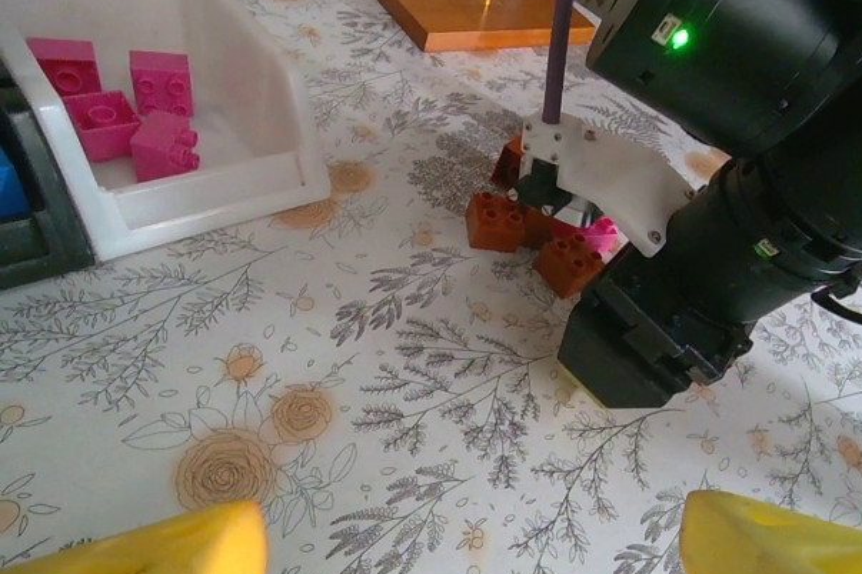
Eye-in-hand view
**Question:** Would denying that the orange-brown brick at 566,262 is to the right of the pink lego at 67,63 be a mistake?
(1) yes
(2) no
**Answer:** 1

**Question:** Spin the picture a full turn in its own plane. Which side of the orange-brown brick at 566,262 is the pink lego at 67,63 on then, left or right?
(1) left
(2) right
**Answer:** 1

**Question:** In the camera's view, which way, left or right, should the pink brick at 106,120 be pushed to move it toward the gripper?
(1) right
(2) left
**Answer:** 1

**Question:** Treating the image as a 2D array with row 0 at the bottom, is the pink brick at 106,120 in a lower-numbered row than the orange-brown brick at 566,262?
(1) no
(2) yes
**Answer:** 1

